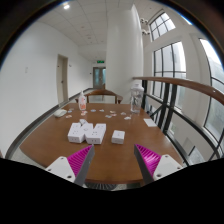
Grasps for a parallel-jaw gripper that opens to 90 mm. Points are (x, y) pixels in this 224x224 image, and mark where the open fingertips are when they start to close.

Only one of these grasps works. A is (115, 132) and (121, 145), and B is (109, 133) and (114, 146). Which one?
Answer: A

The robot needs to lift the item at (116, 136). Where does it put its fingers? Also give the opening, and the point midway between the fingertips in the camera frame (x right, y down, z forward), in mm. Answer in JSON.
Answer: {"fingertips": [[110, 137], [126, 139]], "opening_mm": 64, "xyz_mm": [25, 106, 341]}

